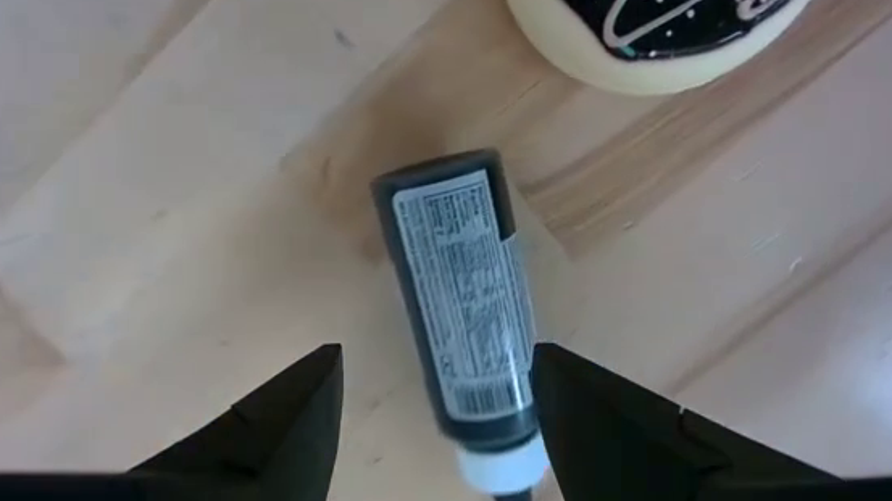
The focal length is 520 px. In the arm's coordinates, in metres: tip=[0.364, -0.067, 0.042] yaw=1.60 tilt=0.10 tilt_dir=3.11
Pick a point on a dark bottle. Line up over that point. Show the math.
Dark bottle: pixel (462, 321)
Where the gripper would land: (433, 321)
Offset right in the picture ≈ 0.007 m
Offset up in the picture ≈ 0.001 m
Picture right, in the arm's axes = (cos(yaw), sin(yaw)) = (cos(1.60), sin(1.60)) = (-0.029, 1.000)
Picture up, in the arm's axes = (-sin(yaw), cos(yaw)) = (-1.000, -0.029)
Move = offset right · picture right + offset up · picture up = 0.007 · (-0.029, 1.000) + 0.001 · (-1.000, -0.029) = (-0.001, 0.007) m
Goal = tip + move = (0.364, -0.067) + (-0.001, 0.007) = (0.363, -0.060) m
Length of the move = √((-0.001)² + 0.007²) = 0.007 m
Lined up before moving (within 0.02 m)? 0.007 < 0.02, so yes
